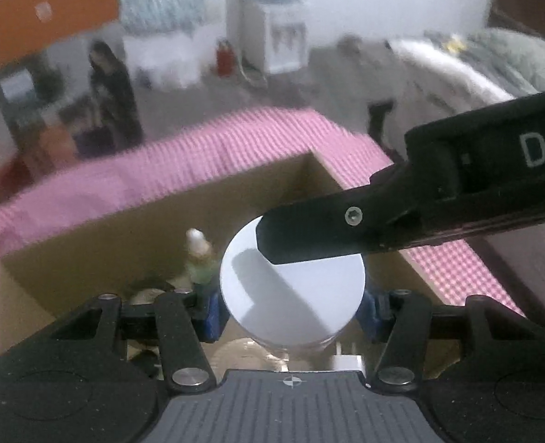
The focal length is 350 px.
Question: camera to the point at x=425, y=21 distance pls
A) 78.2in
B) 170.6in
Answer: A

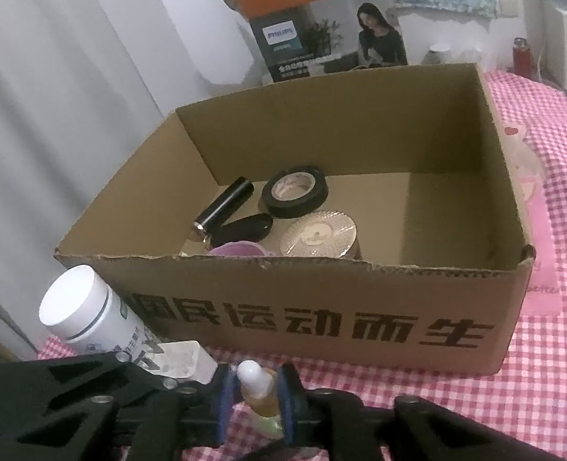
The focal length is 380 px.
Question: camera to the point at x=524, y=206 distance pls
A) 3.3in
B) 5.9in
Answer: B

